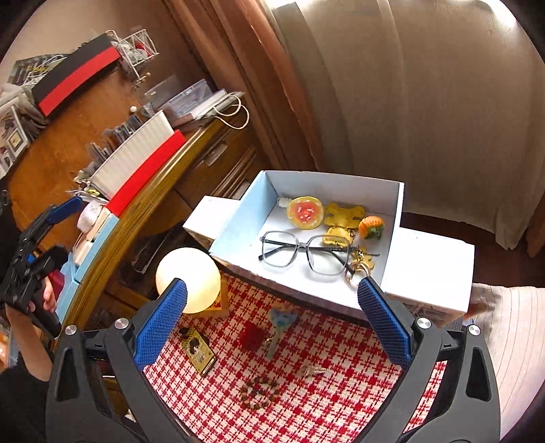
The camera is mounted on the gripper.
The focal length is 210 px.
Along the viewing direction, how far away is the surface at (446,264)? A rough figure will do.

190 millimeters

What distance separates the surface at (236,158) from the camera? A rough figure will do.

705 millimeters

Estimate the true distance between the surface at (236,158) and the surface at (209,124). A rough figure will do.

183 millimeters

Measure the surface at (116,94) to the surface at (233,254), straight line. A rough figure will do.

632 millimeters

